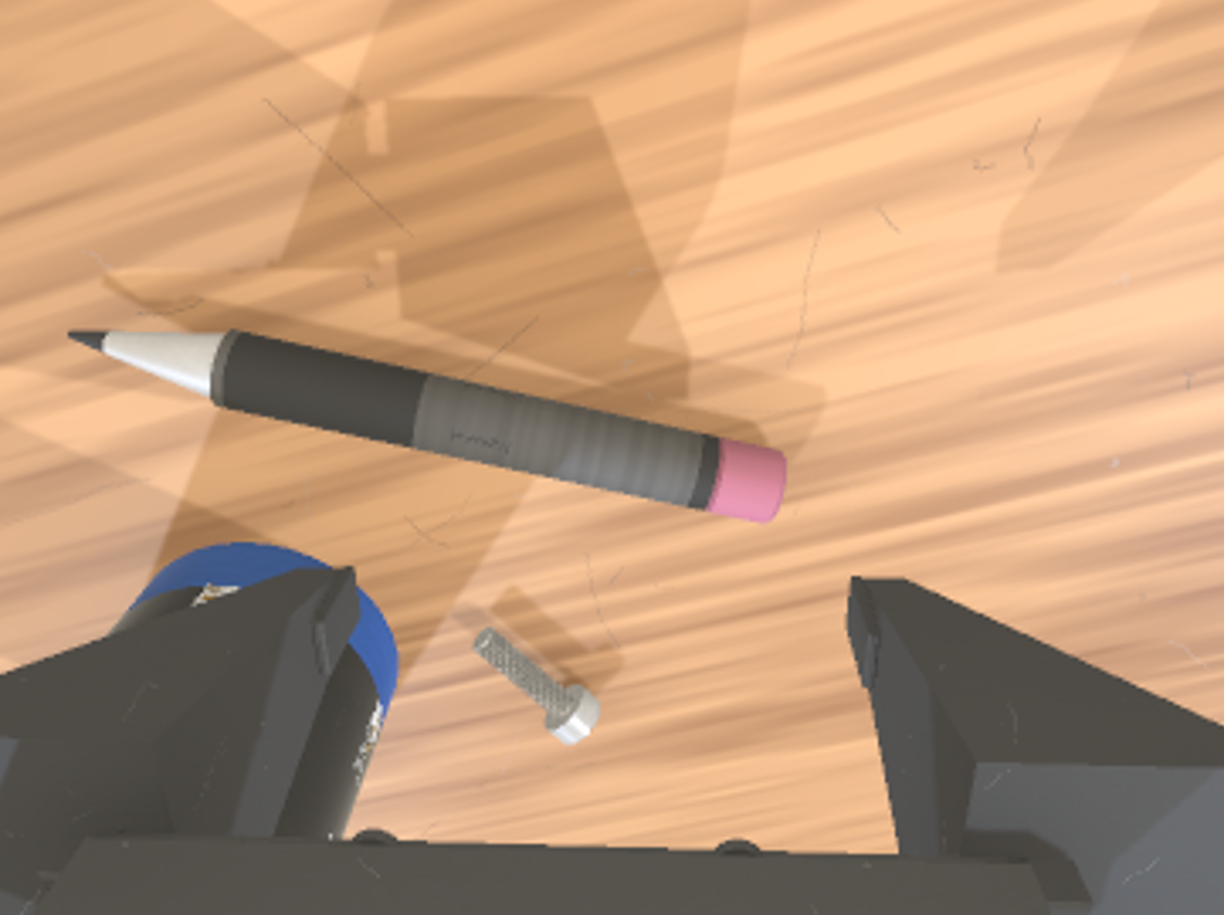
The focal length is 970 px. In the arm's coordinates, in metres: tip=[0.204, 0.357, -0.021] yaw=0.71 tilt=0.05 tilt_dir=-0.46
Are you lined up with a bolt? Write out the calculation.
Bolt: pixel (530, 676)
Going straight down, the gripper lands at: (611, 471)
Offset right in the picture ≈ -0.017 m
Offset up in the picture ≈ -0.042 m
Picture right, in the arm's axes = (cos(yaw), sin(yaw)) = (cos(0.71), sin(0.71)) = (0.758, 0.652)
Picture up, in the arm's axes = (-sin(yaw), cos(yaw)) = (-0.652, 0.758)
Move = offset right × picture right + offset up × picture up = -0.017 × (0.758, 0.652) + (-0.042) × (-0.652, 0.758) = (0.014, -0.043) m
Goal = tip + move = (0.204, 0.357) + (0.014, -0.043) = (0.218, 0.314) m
Distance to move = √(0.014² + (-0.043)²) = 0.045 m
Lined up (within 0.02 m)? 0.045 ≥ 0.02, so no
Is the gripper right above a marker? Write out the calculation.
Marker: pixel (459, 418)
Going straight down, the gripper lands at: (611, 471)
Offset right in the picture ≈ -0.025 m
Offset up in the picture ≈ 0.018 m
Picture right, in the arm's axes = (cos(yaw), sin(yaw)) = (cos(0.71), sin(0.71)) = (0.758, 0.652)
Picture up, in the arm's axes = (-sin(yaw), cos(yaw)) = (-0.652, 0.758)
Move = offset right × picture right + offset up × picture up = -0.025 × (0.758, 0.652) + 0.018 × (-0.652, 0.758) = (-0.031, -0.003) m
Goal = tip + move = (0.204, 0.357) + (-0.031, -0.003) = (0.173, 0.354) m
Distance to move = √((-0.031)² + (-0.003)²) = 0.031 m
Lined up (within 0.02 m)? 0.031 ≥ 0.02, so no
